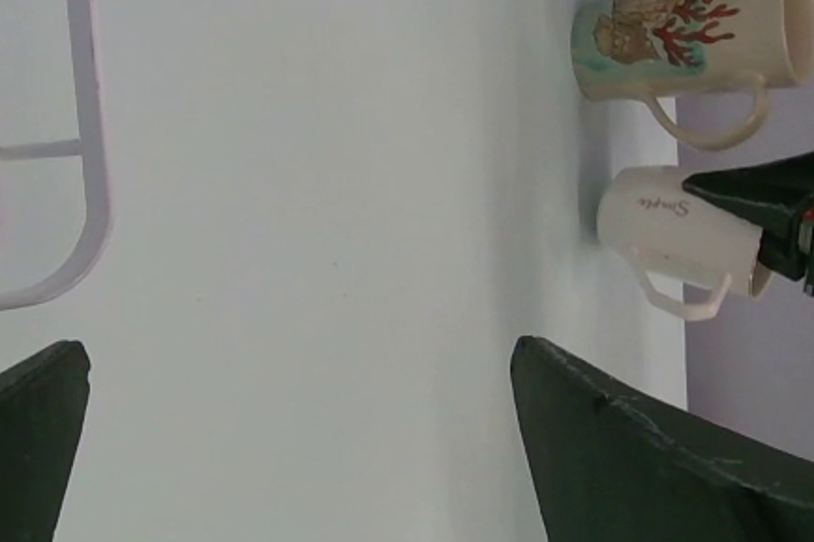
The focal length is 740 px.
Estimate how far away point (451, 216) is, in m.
0.435
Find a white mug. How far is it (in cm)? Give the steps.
Position in the image: (668, 233)
Edges: (608, 190), (743, 295)
Span in the image = sqrt((743 - 608)**2 + (295 - 190)**2) = 171 px
Actual span ~ 11.6 cm
Depth = focal length * actual span / span in the image = 740 * 11.6 / 171 = 50.2 cm
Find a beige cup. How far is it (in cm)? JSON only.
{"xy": [726, 27], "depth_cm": 45.9}
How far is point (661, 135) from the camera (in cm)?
66.1
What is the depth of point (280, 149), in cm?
33.8
